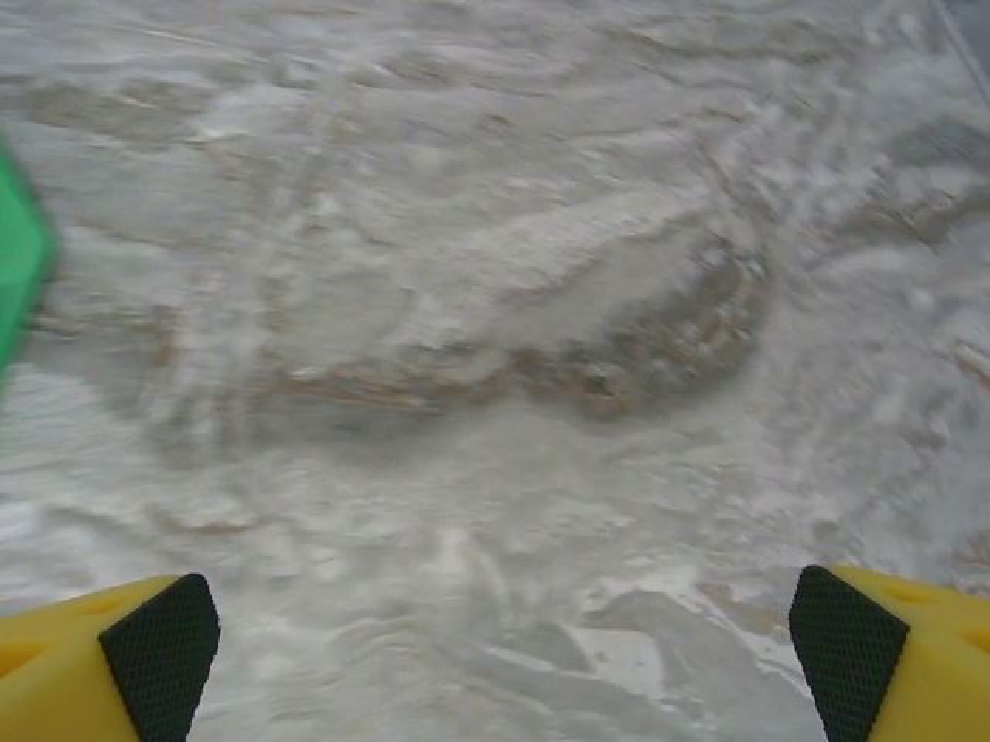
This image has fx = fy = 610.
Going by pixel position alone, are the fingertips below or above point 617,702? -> above
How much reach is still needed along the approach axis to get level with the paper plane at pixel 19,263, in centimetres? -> about 18.8 centimetres
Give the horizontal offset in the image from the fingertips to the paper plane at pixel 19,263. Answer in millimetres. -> left: 209 millimetres
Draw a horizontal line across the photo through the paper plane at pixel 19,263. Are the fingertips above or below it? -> below
